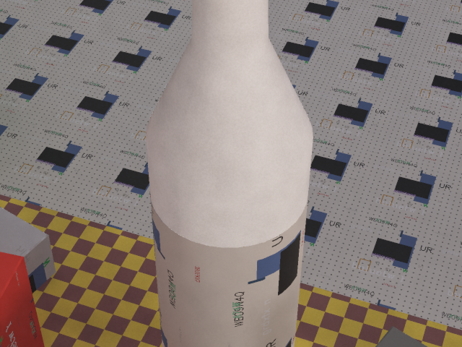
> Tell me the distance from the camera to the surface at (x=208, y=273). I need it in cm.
43.1 centimeters.
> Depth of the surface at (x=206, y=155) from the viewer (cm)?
Close to 38.7 centimeters.
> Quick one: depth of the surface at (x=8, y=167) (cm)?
201.9 centimeters or so.
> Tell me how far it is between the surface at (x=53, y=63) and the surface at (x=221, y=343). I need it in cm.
It comes to 190.1 centimeters.
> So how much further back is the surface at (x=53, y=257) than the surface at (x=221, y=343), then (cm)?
My estimate is 14.0 centimeters.
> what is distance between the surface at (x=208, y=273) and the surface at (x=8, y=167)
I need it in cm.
Roughly 165.9 centimeters.
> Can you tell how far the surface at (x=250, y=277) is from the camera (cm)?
Maybe 43.4 centimeters.
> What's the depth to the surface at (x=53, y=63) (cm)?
Roughly 228.4 centimeters.
